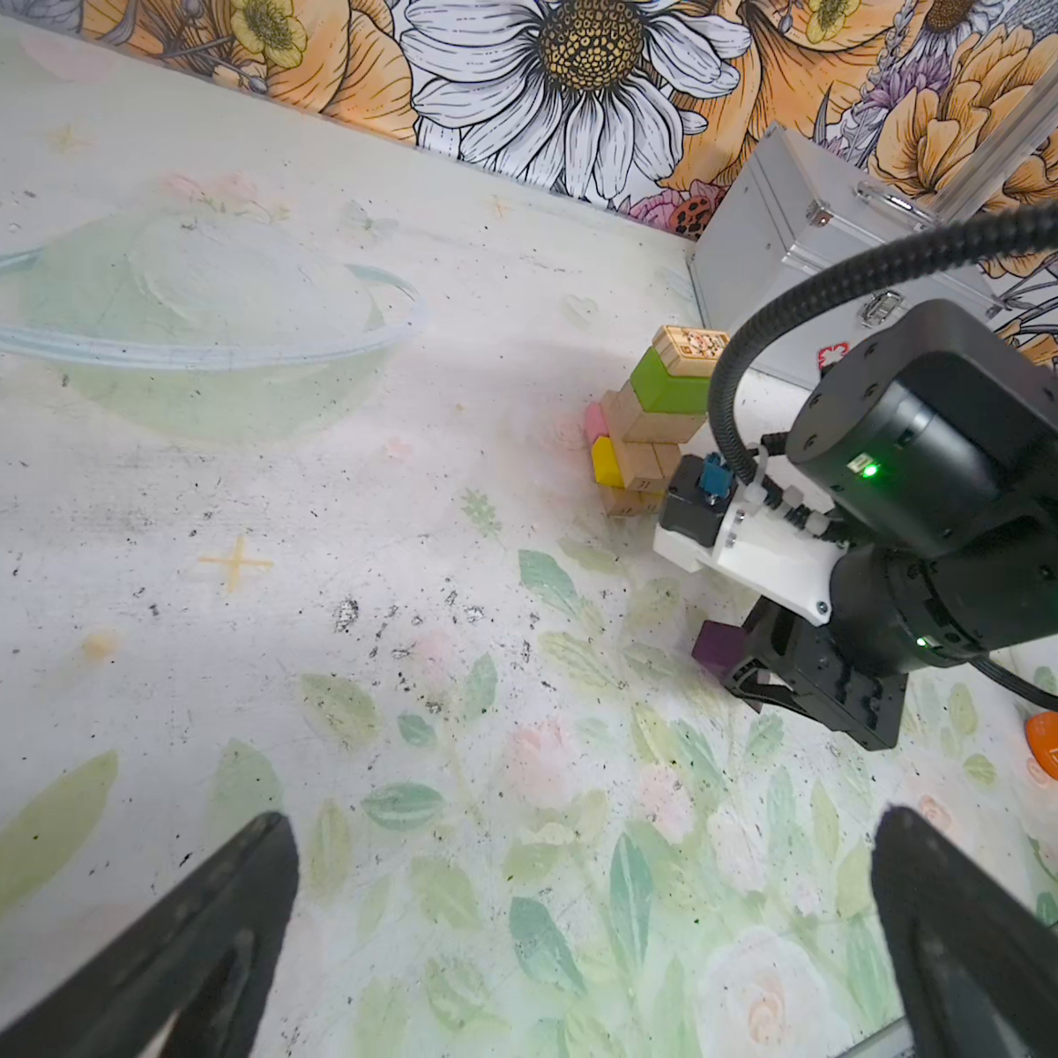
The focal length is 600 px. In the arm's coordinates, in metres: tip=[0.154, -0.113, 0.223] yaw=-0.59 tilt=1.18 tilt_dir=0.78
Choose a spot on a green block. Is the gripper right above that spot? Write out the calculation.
Green block: at (672, 394)
Where the gripper would land: (360, 953)
Offset right in the picture ≈ 0.120 m
Offset up in the picture ≈ 0.279 m
Picture right, in the arm's axes = (cos(yaw), sin(yaw)) = (cos(-0.59), sin(-0.59)) = (0.831, -0.556)
Picture up, in the arm's axes = (-sin(yaw), cos(yaw)) = (0.556, 0.831)
Move = offset right × picture right + offset up × picture up = 0.120 × (0.831, -0.556) + 0.279 × (0.556, 0.831) = (0.255, 0.165) m
New position = tip + move = (0.154, -0.113) + (0.255, 0.165) = (0.409, 0.052) m
Length of the move = √(0.255² + 0.165²) = 0.304 m
Lined up (within 0.02 m)? 0.304 ≥ 0.02, so no
